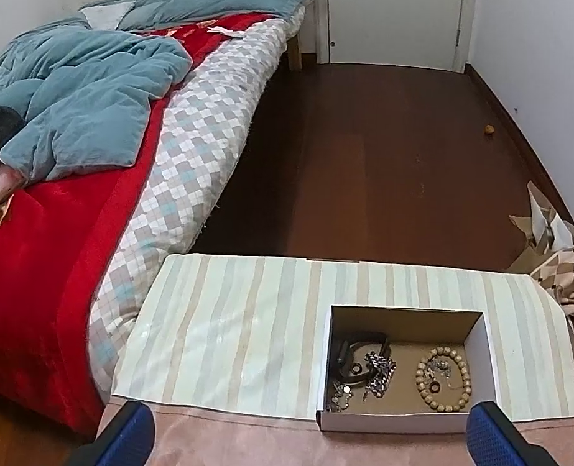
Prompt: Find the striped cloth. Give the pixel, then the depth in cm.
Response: column 231, row 331, 46.0 cm

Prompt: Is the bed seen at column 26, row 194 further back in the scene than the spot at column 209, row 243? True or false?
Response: False.

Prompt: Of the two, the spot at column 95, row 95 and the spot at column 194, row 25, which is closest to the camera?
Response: The spot at column 95, row 95.

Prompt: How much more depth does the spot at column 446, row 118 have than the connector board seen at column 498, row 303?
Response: Connector board not visible.

